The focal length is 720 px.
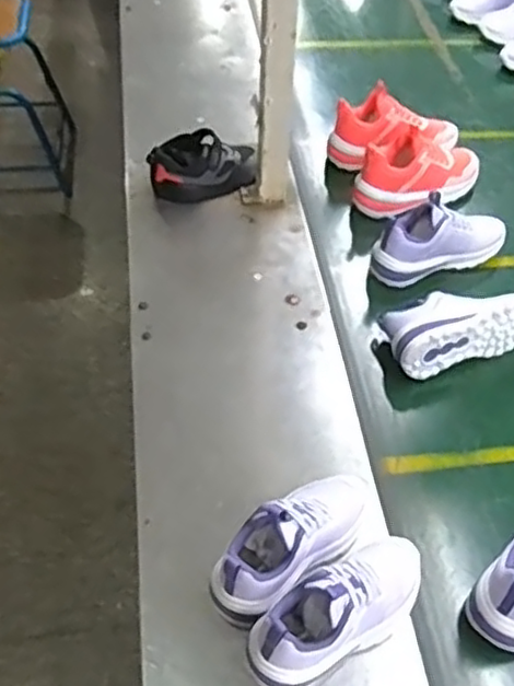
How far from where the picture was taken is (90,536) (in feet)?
5.391

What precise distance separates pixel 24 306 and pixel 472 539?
159.3cm

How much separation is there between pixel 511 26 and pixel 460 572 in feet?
4.339

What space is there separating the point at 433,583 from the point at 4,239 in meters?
1.894

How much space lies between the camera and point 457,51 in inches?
65.73

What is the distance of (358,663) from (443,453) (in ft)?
1.004

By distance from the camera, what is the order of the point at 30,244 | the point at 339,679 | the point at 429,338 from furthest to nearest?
the point at 30,244
the point at 429,338
the point at 339,679

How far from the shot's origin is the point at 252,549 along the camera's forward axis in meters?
0.697

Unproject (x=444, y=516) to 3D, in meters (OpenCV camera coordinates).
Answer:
(0.224, 0.208, 0.824)

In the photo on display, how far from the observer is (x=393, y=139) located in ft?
4.053

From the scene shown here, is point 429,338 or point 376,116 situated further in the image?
point 376,116

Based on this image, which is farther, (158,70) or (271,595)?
(158,70)

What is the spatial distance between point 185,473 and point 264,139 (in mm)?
529

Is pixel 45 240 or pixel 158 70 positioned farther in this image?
pixel 45 240

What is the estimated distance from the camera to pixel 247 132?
1.370 meters

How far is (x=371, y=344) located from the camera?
1025 mm

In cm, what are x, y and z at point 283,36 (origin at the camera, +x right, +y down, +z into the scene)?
(3.8, -39.4, 99.4)

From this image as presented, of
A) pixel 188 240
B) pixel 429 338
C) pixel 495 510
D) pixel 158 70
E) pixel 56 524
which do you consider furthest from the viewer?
pixel 56 524

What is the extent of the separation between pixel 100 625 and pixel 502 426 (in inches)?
38.46

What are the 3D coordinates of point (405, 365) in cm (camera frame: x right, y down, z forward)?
(19.5, 3.2, 93.6)

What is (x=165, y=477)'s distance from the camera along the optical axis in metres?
0.823

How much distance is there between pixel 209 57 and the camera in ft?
5.018

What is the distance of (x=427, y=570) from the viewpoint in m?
0.763
